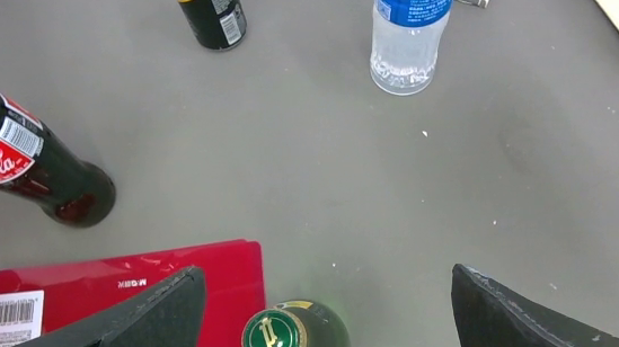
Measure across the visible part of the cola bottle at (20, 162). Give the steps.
Physical size ≈ 5.5 cm
Edge pixels: (3, 190), (44, 125)
Apparent size = √((44 − 3)² + (190 − 125)²) = 77 px
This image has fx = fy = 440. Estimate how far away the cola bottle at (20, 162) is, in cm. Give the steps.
Depth = focal length × physical size / apparent size = 440 × 5.5 / 77 = 31.4 cm
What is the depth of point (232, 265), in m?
0.390
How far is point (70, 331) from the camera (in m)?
0.091
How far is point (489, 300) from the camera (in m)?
0.112
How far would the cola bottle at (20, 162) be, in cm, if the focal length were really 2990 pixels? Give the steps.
Depth = focal length × physical size / apparent size = 2990 × 5.5 / 77 = 213.6 cm
